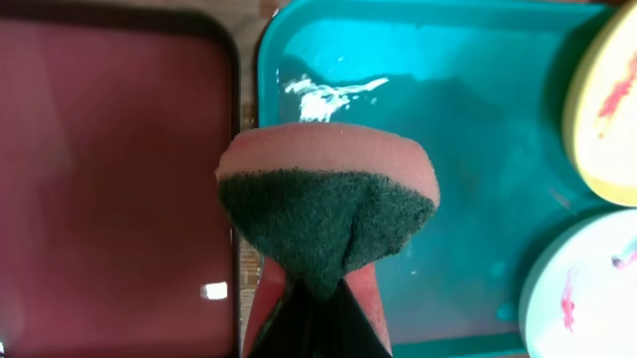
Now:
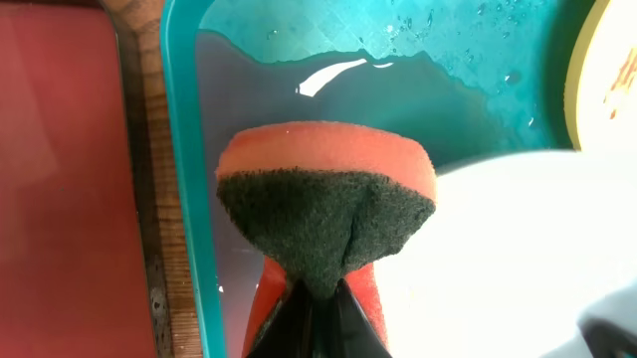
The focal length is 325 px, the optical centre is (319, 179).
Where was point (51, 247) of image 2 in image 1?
[145, 228]
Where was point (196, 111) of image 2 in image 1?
[276, 119]
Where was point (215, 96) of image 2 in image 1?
[291, 107]
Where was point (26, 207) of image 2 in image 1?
[129, 194]
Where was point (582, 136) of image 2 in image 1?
[578, 147]
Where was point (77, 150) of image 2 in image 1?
[176, 148]
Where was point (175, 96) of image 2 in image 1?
[264, 107]
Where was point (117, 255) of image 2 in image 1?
[199, 237]
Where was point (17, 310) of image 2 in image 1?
[112, 282]
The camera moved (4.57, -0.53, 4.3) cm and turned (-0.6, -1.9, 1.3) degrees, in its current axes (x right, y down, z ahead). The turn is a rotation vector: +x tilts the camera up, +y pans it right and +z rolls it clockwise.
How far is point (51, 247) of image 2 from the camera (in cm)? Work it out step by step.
In image 1: (145, 228)
Lens distortion: small
With the camera's turn undone = (145, 228) rotated by (0.6, 1.9, -1.3) degrees = (160, 227)
Parallax in x = 160 − 51 = 109 px
Pixels from centre = 160 − 319 = -159 px
Depth = (focal length × move right − pixels from centre × move ahead) / parallax = (325 × 4.57 − (-159) × 4.3) / 109 = (1485.25 − (-683.7)) / 109 = 2168.95 / 109 = 19.9 cm
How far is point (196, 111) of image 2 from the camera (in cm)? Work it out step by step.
In image 1: (276, 119)
Lens distortion: small
With the camera's turn undone = (276, 119) rotated by (0.6, 1.9, -1.3) degrees = (285, 117)
Parallax in x = 285 − 196 = 89 px
Pixels from centre = 285 − 319 = -34 px
Depth = (focal length × move right − pixels from centre × move ahead) / parallax = (325 × 4.57 − (-34) × 4.3) / 89 = (1485.25 − (-146.2)) / 89 = 1631.45 / 89 = 18.3 cm
